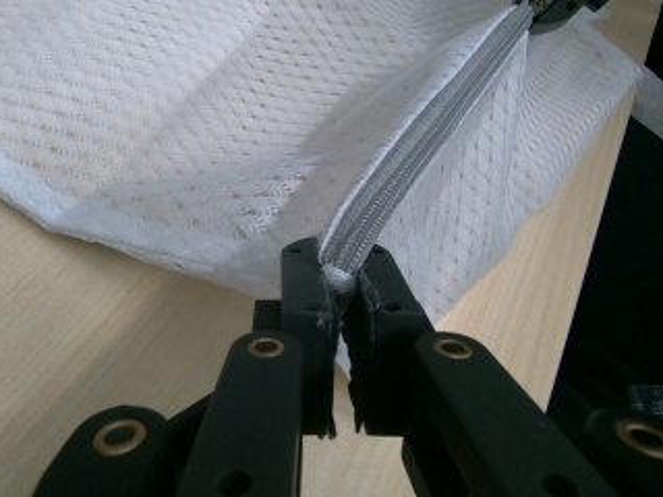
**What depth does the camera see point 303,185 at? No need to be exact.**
14 cm

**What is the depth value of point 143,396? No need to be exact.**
12 cm

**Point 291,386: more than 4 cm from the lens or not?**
yes

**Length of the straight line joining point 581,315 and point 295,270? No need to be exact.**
28 cm

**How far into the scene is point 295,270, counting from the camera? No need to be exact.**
9 cm

